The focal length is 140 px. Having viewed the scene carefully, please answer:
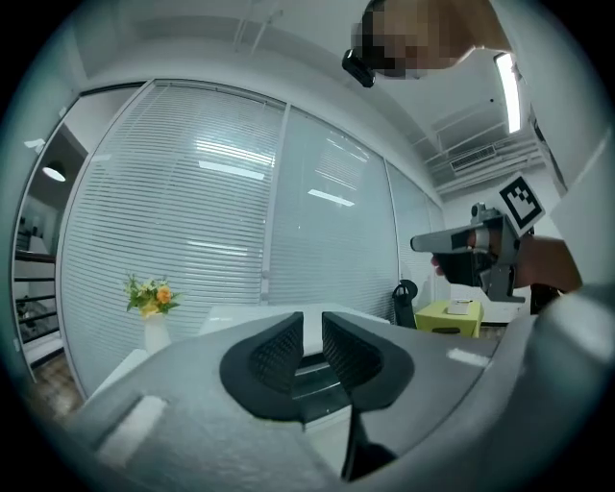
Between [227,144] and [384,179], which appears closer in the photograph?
[227,144]

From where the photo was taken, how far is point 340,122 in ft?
3.48

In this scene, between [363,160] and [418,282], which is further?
[418,282]

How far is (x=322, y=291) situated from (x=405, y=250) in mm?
972

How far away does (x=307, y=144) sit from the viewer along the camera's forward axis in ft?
2.77

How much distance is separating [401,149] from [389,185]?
98.4cm

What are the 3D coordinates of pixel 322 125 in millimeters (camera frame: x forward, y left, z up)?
(944, -114, 930)

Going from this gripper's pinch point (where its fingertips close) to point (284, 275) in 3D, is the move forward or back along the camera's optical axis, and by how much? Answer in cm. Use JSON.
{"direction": "forward", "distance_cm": 55.2}

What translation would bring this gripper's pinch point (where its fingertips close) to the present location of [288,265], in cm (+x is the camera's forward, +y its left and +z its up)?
(56.6, 9.8, -4.8)

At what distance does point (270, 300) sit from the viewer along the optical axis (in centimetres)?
61.3

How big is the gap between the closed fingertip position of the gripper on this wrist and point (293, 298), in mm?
596

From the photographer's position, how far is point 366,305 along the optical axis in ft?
2.88

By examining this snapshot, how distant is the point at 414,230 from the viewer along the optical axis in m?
1.37

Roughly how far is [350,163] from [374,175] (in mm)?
291

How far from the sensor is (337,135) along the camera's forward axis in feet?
3.29

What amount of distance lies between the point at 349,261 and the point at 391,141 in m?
1.77

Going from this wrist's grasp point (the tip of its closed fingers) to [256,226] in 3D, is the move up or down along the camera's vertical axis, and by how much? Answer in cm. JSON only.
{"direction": "up", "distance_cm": 13.5}

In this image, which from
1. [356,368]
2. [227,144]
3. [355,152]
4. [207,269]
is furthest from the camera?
[355,152]

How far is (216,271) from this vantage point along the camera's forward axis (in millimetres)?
537

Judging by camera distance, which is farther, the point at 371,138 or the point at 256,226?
the point at 371,138

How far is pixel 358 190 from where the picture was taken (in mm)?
997

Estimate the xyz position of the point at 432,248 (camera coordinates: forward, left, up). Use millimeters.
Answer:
(158, -166, -6)

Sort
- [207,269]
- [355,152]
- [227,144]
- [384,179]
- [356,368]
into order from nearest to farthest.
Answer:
1. [356,368]
2. [207,269]
3. [227,144]
4. [355,152]
5. [384,179]

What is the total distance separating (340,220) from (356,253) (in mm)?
233

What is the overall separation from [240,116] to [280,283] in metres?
0.99

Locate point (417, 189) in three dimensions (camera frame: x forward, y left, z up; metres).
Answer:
(1.614, -1.476, 0.735)

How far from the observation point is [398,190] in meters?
1.31
